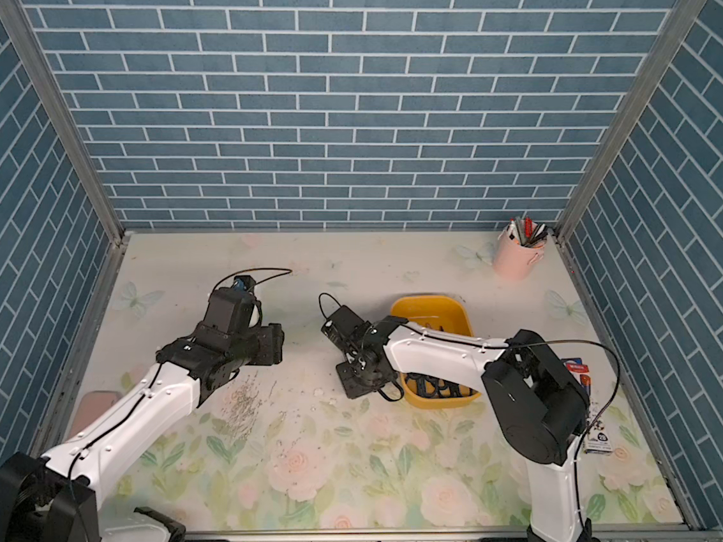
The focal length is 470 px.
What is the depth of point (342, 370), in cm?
86.7
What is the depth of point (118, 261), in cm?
119.4
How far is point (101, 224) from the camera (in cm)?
121.2
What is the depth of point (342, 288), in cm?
112.2
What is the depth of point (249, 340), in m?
0.741
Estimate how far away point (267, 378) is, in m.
0.968
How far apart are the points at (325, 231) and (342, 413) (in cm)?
53.2
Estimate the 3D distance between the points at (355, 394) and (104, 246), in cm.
80.3
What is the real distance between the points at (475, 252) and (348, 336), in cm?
56.8
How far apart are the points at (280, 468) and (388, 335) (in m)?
0.355
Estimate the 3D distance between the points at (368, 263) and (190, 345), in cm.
63.6
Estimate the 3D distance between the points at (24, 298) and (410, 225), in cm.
90.0
